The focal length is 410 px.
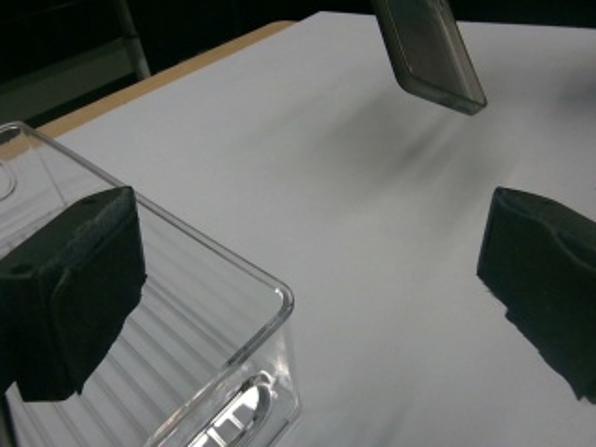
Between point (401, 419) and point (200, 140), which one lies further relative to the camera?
point (200, 140)

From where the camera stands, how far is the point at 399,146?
0.34m

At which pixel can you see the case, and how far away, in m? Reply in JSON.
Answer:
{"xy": [429, 47], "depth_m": 0.258}

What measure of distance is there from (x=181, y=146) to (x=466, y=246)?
0.855 ft

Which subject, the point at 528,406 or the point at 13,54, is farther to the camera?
the point at 13,54

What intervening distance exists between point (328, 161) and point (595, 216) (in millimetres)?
186

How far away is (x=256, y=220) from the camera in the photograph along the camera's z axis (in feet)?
0.93

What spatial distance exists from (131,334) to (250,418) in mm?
103

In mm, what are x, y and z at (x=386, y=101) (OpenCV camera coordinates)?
(88, -122, 407)

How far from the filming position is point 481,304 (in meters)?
0.22

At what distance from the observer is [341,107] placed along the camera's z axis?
0.41m

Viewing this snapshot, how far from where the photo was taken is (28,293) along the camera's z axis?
61 millimetres

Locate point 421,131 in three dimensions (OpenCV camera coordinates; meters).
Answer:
(0.108, -0.081, 0.358)

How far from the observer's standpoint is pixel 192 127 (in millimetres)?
401

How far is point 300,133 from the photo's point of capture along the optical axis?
374mm

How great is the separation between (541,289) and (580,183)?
0.26 m

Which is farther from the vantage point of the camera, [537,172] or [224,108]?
[224,108]

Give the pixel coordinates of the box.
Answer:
[170,280]

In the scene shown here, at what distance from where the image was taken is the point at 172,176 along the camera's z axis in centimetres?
33.6
